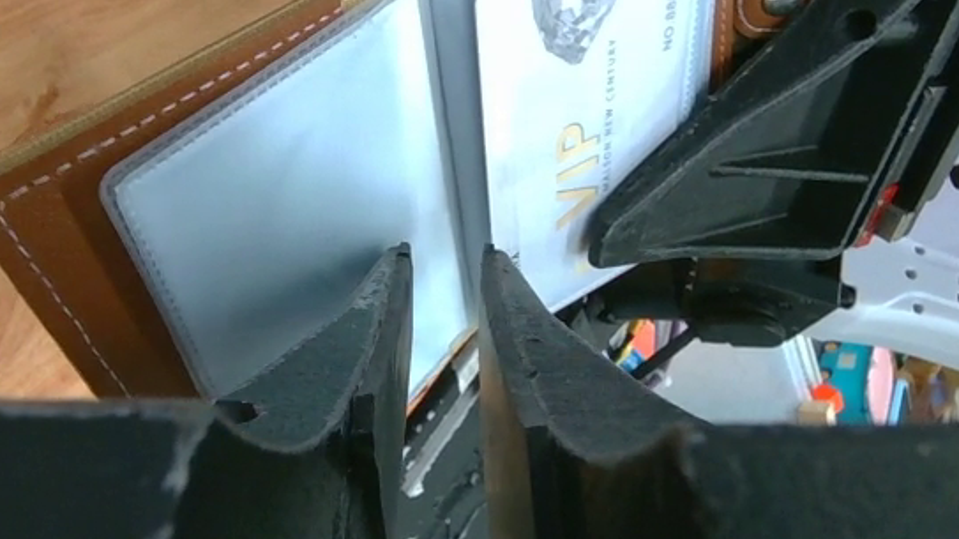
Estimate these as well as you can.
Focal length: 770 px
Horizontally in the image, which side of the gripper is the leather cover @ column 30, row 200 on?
left

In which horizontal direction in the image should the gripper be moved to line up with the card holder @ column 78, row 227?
left

